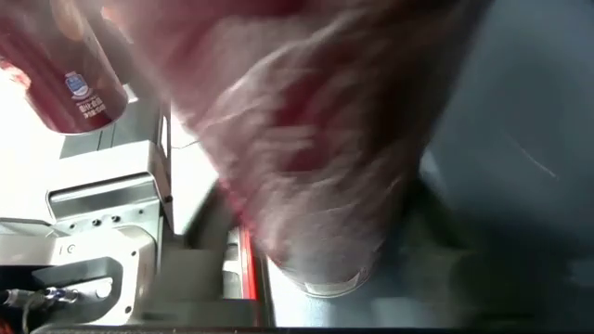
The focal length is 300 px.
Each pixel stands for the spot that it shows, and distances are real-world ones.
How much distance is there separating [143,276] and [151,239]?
4.4 cm

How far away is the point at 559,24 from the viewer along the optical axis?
25.0 centimetres

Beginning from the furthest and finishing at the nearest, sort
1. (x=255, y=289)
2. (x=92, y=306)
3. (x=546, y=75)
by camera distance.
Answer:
(x=92, y=306)
(x=546, y=75)
(x=255, y=289)

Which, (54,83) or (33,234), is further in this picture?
(33,234)

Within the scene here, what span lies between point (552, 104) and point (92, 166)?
19.18 inches

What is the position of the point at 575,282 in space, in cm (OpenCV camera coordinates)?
(14.9, 6.2, 16.2)

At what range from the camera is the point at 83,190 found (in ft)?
1.274

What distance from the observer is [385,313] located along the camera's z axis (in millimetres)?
170

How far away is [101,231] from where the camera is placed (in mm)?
367

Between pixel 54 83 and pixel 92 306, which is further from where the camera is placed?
pixel 92 306

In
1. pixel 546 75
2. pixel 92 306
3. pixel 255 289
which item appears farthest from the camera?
pixel 92 306

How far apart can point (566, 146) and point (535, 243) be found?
0.074 metres

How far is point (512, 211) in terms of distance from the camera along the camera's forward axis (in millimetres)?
185

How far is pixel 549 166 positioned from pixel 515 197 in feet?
0.107

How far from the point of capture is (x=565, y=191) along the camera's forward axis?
185 millimetres

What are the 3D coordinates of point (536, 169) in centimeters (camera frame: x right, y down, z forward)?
(15.5, 0.2, 19.5)

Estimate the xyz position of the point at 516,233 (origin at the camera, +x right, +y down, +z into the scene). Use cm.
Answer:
(13.0, 4.0, 17.9)

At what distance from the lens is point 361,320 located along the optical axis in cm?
17.0

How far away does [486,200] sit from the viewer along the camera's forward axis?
19.1 cm

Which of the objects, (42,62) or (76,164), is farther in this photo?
(76,164)

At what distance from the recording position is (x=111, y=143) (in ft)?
1.357

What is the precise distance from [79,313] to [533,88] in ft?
1.579

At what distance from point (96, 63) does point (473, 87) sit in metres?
0.286
